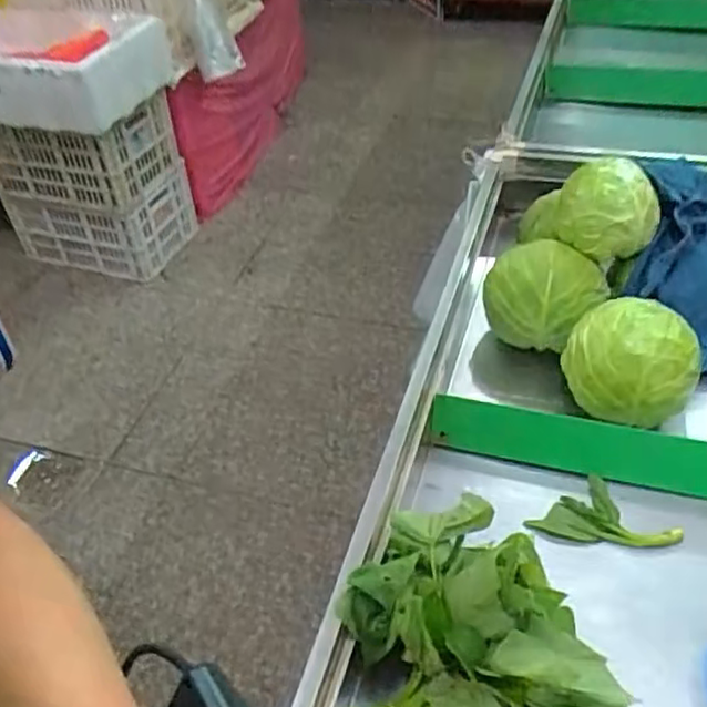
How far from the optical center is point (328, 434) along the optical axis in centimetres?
170.4

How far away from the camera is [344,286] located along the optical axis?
84.37 inches

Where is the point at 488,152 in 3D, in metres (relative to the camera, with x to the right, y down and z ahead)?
(0.203, -0.304, 1.123)

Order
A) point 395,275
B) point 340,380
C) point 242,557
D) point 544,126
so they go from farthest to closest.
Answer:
point 395,275 > point 340,380 > point 242,557 > point 544,126

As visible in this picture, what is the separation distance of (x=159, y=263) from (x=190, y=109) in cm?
56.5

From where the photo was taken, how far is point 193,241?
7.459 feet

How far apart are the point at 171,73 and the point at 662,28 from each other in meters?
1.212

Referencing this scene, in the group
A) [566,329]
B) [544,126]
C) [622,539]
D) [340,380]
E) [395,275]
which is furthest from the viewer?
[395,275]

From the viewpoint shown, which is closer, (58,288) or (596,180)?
(596,180)

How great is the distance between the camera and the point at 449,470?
80.5cm

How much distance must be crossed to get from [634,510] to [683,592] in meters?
0.094

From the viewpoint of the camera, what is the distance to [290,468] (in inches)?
65.13

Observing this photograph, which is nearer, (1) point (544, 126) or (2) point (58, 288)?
(1) point (544, 126)

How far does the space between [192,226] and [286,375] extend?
70.1 cm

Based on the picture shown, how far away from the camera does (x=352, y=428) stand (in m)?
1.710

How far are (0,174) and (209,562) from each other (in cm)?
122.4

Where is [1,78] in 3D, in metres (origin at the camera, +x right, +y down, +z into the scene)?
(-0.814, -0.637, 1.721)

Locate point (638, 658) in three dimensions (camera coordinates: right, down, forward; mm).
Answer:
(253, 271, 660)

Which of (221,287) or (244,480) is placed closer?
(244,480)

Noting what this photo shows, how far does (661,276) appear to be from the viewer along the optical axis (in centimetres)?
82.7

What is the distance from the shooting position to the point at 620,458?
2.497ft

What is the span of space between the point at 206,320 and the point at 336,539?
0.812 metres

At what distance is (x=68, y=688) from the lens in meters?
0.299
